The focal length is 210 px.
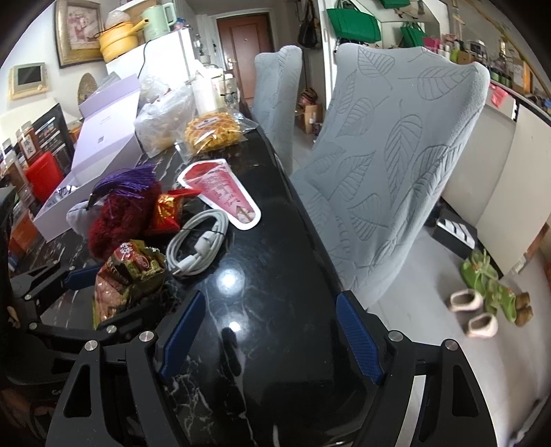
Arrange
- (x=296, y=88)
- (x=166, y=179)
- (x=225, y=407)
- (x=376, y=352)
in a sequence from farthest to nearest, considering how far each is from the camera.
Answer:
(x=296, y=88) > (x=166, y=179) > (x=225, y=407) > (x=376, y=352)

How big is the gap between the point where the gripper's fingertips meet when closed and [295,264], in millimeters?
39

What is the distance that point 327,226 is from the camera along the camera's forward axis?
0.487 meters

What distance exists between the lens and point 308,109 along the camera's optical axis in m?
1.982

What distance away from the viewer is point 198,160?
0.324m

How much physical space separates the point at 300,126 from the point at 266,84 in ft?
5.924

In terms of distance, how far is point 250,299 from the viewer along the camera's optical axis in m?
0.146

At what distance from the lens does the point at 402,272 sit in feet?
3.030

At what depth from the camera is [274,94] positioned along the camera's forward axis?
0.578 metres

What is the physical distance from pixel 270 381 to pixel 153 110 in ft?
1.616

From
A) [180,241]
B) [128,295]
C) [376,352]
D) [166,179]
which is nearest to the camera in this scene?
[376,352]

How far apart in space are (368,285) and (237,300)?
33.9cm

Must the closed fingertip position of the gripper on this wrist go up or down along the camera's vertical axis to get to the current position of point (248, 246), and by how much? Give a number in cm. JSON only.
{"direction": "up", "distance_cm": 2.7}

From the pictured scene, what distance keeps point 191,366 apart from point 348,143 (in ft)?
1.622

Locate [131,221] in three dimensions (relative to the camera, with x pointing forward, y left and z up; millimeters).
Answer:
(165, 128, 12)

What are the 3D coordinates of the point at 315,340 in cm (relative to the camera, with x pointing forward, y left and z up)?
(12.0, -2.8, -6.6)

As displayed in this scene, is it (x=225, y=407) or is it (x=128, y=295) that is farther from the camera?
(x=128, y=295)

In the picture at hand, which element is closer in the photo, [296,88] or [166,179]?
[166,179]

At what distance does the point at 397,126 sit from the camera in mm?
300

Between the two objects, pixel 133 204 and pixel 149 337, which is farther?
pixel 133 204

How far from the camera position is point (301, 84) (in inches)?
102.44

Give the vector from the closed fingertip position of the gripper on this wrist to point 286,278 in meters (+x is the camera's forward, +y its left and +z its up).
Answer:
(0.025, -0.010, 0.004)

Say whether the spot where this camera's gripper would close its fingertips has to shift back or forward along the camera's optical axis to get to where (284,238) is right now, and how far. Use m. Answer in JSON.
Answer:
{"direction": "forward", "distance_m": 0.053}

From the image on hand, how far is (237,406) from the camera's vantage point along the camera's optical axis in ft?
0.308

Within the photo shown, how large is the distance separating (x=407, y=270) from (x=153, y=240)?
111.9 cm

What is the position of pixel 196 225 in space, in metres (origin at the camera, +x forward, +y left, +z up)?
(0.205, 0.075, 0.009)

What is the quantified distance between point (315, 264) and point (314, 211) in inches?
15.55
